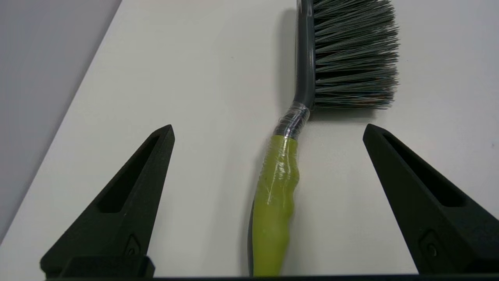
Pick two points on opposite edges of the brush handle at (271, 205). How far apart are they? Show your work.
Real size ≈ 2.8 cm
Endpoints: (253, 203), (293, 209)
Size in the image = √((293 − 253)² + (209 − 203)²) = 40 px
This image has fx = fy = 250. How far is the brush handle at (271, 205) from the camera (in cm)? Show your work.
Depth = focal length × real size / size in the image = 250 × 2.8 / 40 = 17.5 cm
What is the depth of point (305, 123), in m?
0.20
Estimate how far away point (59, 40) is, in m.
0.25
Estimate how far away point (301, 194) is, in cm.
20.5
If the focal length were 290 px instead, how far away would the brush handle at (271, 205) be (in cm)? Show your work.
Depth = focal length × real size / size in the image = 290 × 2.8 / 40 = 20.3 cm
